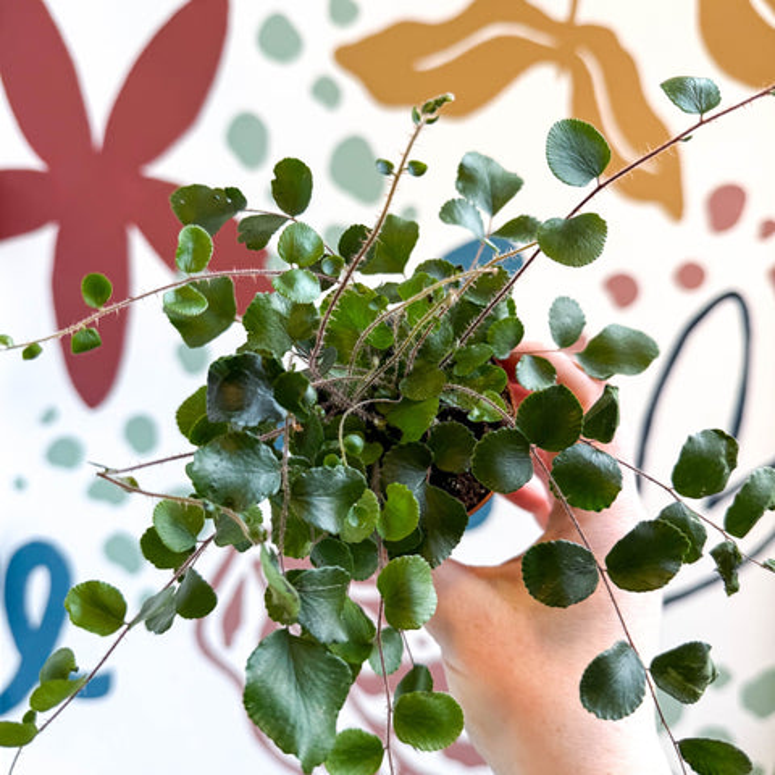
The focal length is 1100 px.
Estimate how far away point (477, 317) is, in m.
0.383
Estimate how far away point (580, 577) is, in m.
0.337
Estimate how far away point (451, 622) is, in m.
0.399
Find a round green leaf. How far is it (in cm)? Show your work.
Pixel: (234, 470)
Opposite edges: (186, 467), (280, 473)
Apparent size = sqrt((280 - 186)^2 + (473 - 467)^2) = 94 px
Actual size: about 2.7 cm
Depth = focal length * actual size / apparent size = 1100 * 2.7 / 94 = 31.6 cm
